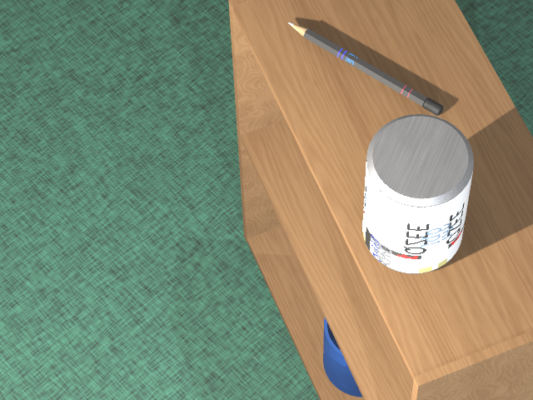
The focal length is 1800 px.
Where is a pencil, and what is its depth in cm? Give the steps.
Location: (370, 70)
Opposite edges: (288, 22), (442, 111)
Apparent size = sqrt((442 - 288)**2 + (111 - 22)**2) = 178 px
Actual size ~ 14.4 cm
Distance = focal length * actual size / apparent size = 1800 * 14.4 / 178 = 145.6 cm
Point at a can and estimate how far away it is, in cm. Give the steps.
Location: (416, 192)
Opposite edges: (365, 187), (467, 200)
Apparent size = sqrt((467 - 365)**2 + (200 - 187)**2) = 103 px
Actual size ~ 7.2 cm
Distance = focal length * actual size / apparent size = 1800 * 7.2 / 103 = 125.8 cm
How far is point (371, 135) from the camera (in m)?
1.376
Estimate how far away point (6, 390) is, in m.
1.718
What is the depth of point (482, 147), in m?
1.369
